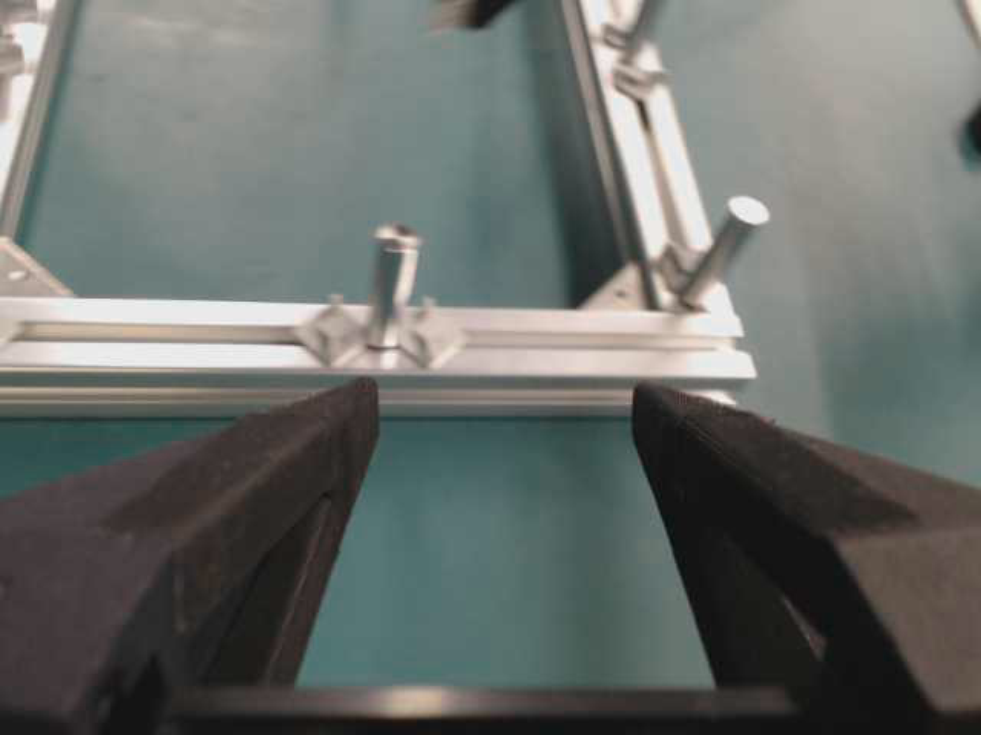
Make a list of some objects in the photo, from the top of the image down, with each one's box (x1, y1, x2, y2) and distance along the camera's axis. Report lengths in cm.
1. aluminum frame: [0, 0, 756, 416], 32.6 cm
2. black plastic part: [966, 104, 981, 155], 54.9 cm
3. metal rod: [679, 196, 769, 308], 34.7 cm
4. metal rod: [366, 224, 422, 349], 31.3 cm

